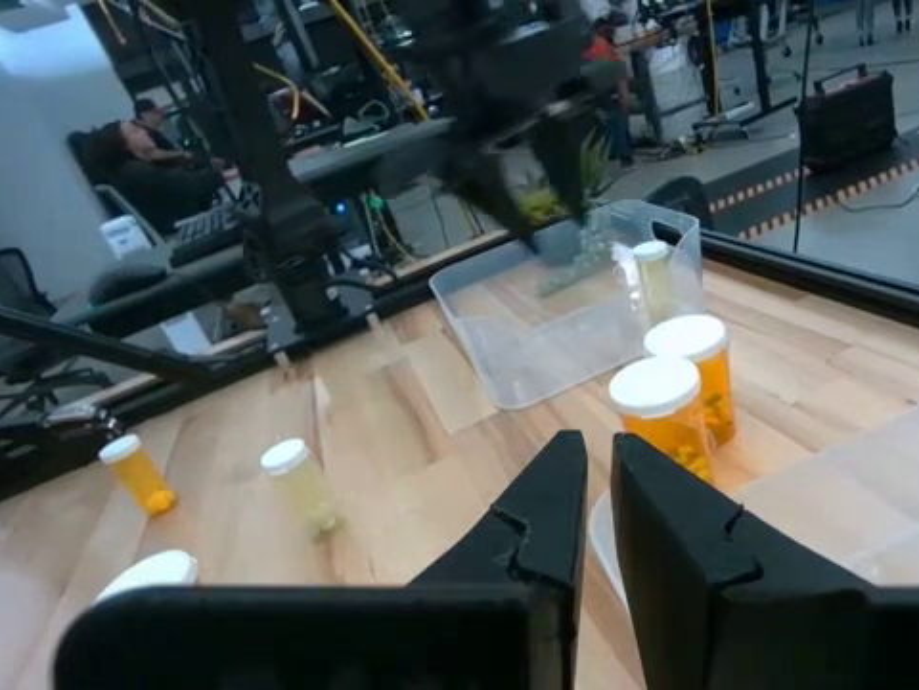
Tell me how far the end effector's fingertips are from the white cap at (653, 386). Report lengths in mm. Format: JSON Answer: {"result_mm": 201}
